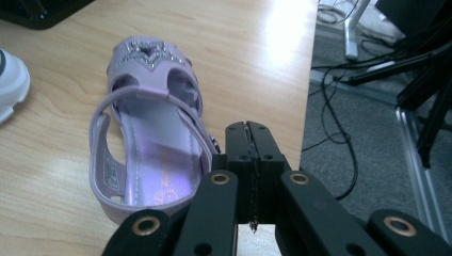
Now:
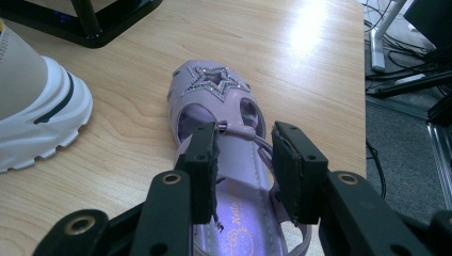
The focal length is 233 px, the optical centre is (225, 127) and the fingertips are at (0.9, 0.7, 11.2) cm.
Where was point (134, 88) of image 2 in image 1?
[80, 67]
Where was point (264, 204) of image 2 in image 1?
[194, 167]
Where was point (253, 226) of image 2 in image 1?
[181, 187]
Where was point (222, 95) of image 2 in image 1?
[151, 66]
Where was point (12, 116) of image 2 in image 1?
out of view
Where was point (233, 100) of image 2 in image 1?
[162, 70]
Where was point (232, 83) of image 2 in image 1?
[166, 56]
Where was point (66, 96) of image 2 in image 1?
out of view
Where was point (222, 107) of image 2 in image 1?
[149, 76]
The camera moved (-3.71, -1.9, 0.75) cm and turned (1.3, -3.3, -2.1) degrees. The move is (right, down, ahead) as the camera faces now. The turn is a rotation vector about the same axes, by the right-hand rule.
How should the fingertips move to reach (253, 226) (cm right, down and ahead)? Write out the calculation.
Same point in image 1: (181, 187)
Lens distortion: small
Corrected for the turn = (181, 187) rotated by (-1.3, 3.3, 2.1) degrees = (192, 191)
Shift in x = 192 − 253 = -61 px
Pixels from centre = 192 − 225 = -33 px
Depth = (focal length × move right − pixels from centre × move ahead) / shift = (233 × (-3.71) − (-33) × 0.75) / (-61) = (-864.43 − (-24.75)) / (-61) = -839.68 / (-61) = 13.8 cm
Right of the camera = (x − centre x) × depth / focal length = (253 − 225) × 13.8 / 233 = 1.7 cm
Down from the camera = (y − centre y) × depth / focal length = (226 − 127) × 13.8 / 233 = 5.9 cm
Offset = (right, down, depth) − fingertips = (1.7, 5.9, 13.8) − (0.9, 0.7, 11.2) = (0.8, 5.2, 2.6) cm
If I closed now, would that point be between the fingertips? no
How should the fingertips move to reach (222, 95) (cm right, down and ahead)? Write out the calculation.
Same point in image 1: (151, 66)
Lens distortion: small
Corrected for the turn = (151, 66) rotated by (-1.3, 3.3, 2.1) degrees = (168, 70)
Shift in x = 168 − 222 = -54 px
Pixels from centre = 168 − 225 = -57 px
Depth = (focal length × move right − pixels from centre × move ahead) / shift = (233 × (-3.71) − (-57) × 0.75) / (-54) = (-864.43 − (-42.75)) / (-54) = -821.68 / (-54) = 15.2 cm
Right of the camera = (x − centre x) × depth / focal length = (222 − 225) × 15.2 / 233 = -0.2 cm
Down from the camera = (y − centre y) × depth / focal length = (95 − 127) × 15.2 / 233 = -2.1 cm
Offset = (right, down, depth) − fingertips = (-0.2, -2.1, 15.2) − (0.9, 0.7, 11.2) = (-1.1, -2.8, 4.0) cm
If I closed now, would that point be between the fingertips? no
